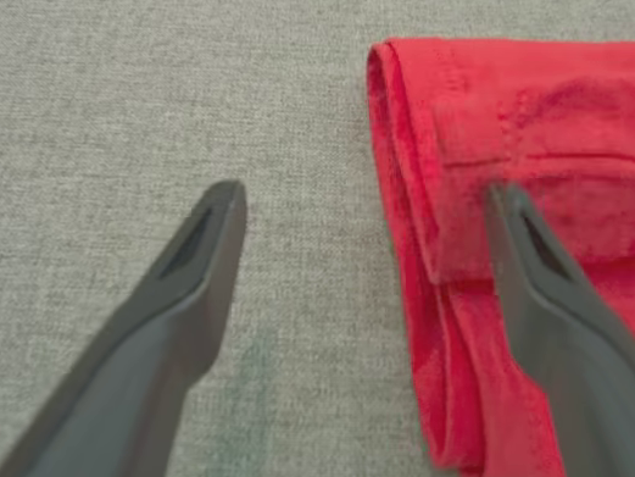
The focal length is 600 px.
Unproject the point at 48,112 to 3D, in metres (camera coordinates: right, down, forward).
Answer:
(-0.077, -0.036, 0.169)

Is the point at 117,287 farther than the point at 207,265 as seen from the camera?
Yes

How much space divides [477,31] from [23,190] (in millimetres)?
149

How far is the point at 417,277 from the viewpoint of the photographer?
0.436 feet

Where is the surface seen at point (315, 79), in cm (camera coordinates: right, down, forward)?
(-0.1, -4.9, 17.9)

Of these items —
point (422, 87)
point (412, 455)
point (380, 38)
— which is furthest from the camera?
point (380, 38)

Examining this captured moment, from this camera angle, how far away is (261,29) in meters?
0.192

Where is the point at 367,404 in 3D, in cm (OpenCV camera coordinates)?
(1.1, 3.5, 12.9)

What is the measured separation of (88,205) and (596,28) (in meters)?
0.176

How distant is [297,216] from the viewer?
0.500 ft

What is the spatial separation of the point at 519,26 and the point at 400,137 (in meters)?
0.089

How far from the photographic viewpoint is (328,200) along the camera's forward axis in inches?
6.10

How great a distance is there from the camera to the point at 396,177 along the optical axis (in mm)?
149

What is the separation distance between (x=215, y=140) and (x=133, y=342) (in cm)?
9.7

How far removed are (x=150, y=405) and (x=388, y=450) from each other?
0.066 meters

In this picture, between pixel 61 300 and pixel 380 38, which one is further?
pixel 380 38

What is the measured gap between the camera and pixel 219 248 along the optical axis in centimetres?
9.0

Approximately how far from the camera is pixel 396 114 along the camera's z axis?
0.147 meters

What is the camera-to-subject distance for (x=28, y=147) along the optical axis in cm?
16.2

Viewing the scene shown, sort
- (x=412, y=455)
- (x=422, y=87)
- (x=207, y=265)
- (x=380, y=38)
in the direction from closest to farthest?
1. (x=207, y=265)
2. (x=412, y=455)
3. (x=422, y=87)
4. (x=380, y=38)

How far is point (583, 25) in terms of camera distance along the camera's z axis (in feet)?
0.655
